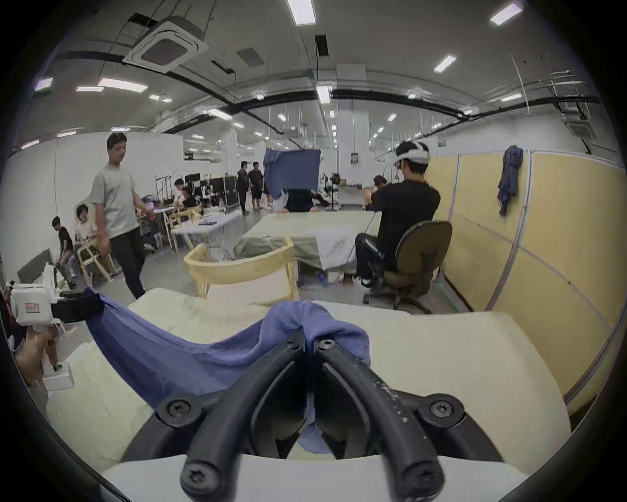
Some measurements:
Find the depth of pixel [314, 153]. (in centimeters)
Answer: 192.0 cm
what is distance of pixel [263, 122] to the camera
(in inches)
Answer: 244.5 in
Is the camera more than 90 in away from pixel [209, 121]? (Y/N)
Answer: Y
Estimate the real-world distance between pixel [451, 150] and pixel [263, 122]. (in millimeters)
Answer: 8597 mm
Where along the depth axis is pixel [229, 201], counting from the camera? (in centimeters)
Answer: 602.5 cm
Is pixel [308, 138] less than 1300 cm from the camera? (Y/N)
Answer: Y
